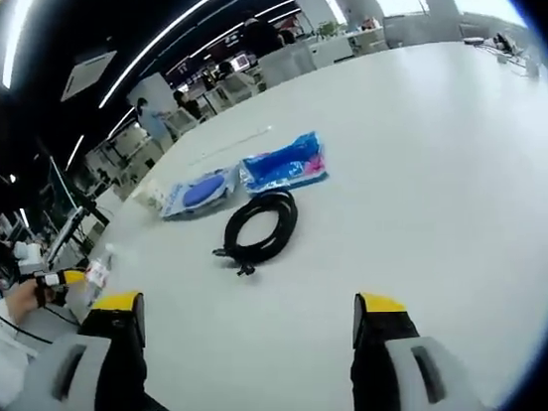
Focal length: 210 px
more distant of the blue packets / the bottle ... the bottle
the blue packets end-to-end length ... 13.3 centimeters
